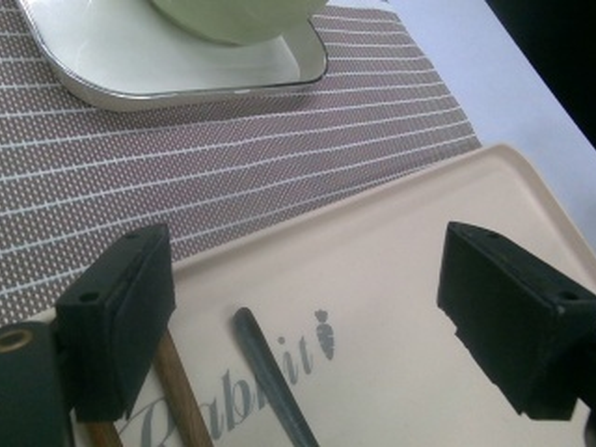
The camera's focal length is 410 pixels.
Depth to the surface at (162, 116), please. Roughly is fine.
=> 17 cm
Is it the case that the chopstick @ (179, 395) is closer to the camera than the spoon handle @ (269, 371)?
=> Yes
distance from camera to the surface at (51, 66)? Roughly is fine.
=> 15 cm
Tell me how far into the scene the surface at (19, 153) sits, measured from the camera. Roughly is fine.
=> 13 cm
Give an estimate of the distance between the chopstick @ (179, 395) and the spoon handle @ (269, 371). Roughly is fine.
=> 4 cm
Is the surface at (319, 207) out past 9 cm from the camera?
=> Yes
